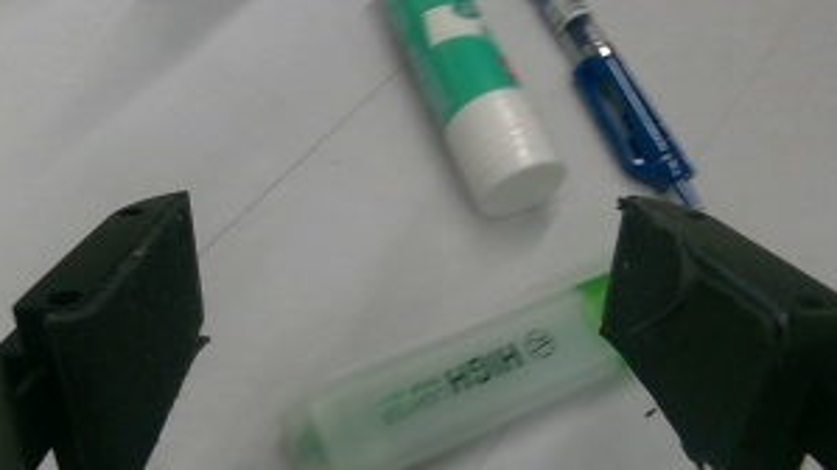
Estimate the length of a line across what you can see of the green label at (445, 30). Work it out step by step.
Physical size ~ 2.3 cm
Edges: (407, 52), (478, 12)
Size in pixels = sqrt((478 - 407)**2 + (52 - 12)**2) = 81 px
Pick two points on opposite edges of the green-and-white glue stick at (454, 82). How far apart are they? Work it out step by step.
Physical size ~ 2.3 cm
Edges: (427, 96), (502, 58)
Size in pixels = sqrt((502 - 427)**2 + (96 - 58)**2) = 84 px
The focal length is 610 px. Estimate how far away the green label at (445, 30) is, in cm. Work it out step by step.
Distance from the camera = focal length * physical size / size in pixels = 610 * 2.3 / 81 = 17.3 cm
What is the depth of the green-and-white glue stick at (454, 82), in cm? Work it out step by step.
Distance from the camera = focal length * physical size / size in pixels = 610 * 2.3 / 84 = 16.7 cm
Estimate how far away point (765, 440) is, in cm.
7.7
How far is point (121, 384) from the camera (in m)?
0.082
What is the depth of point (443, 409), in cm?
14.0
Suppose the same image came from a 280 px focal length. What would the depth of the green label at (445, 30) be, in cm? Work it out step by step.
Distance from the camera = focal length * physical size / size in pixels = 280 * 2.3 / 81 = 8.0 cm
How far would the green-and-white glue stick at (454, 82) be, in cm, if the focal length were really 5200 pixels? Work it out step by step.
Distance from the camera = focal length * physical size / size in pixels = 5200 * 2.3 / 84 = 142.4 cm
